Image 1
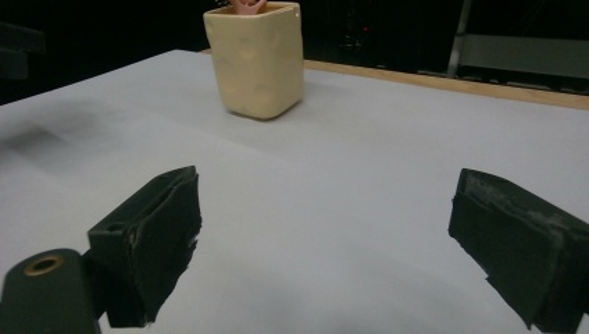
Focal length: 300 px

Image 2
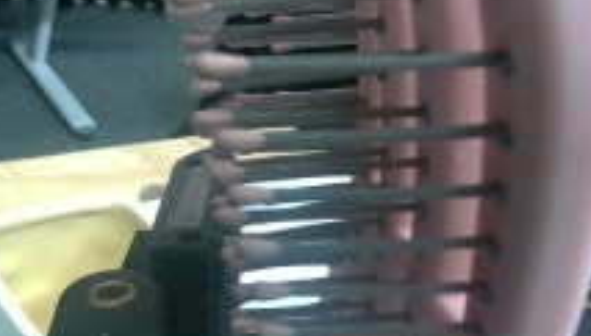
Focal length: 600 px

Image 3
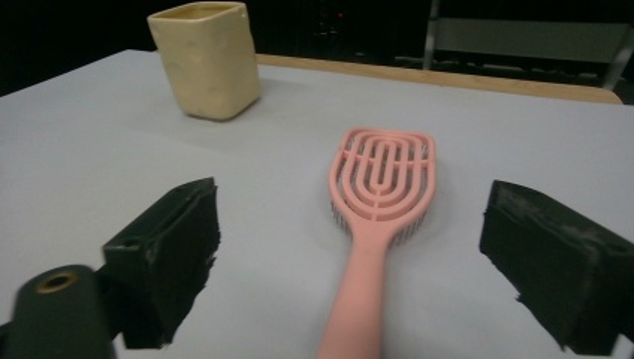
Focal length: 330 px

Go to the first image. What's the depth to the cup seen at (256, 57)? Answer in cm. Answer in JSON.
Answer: {"value_cm": 29.8}
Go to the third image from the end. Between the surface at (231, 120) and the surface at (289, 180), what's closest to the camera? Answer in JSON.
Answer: {"value": "surface at (289, 180)"}
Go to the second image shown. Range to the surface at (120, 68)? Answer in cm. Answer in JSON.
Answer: {"value_cm": 198.1}
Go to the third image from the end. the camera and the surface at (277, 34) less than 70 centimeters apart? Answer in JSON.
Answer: {"value": true}
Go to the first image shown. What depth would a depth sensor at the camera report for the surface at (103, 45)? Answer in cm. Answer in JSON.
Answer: {"value_cm": 70.9}
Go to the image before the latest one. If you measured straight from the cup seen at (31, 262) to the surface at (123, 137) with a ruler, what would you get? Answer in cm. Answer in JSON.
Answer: {"value_cm": 143.2}
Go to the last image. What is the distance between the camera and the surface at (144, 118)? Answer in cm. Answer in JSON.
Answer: {"value_cm": 39.9}
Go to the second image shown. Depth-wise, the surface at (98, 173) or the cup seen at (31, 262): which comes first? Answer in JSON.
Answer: {"value": "cup seen at (31, 262)"}
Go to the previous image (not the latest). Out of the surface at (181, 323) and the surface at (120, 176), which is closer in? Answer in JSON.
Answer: {"value": "surface at (181, 323)"}
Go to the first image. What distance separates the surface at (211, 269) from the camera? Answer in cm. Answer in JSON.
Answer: {"value_cm": 18.9}
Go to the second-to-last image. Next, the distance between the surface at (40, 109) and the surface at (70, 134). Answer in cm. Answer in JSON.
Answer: {"value_cm": 13.0}
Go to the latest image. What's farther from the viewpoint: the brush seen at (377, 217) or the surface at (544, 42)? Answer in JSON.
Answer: {"value": "surface at (544, 42)"}
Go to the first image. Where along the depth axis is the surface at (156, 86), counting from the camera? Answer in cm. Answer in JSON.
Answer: {"value_cm": 46.6}
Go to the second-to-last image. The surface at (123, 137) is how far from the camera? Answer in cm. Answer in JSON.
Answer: {"value_cm": 164.6}
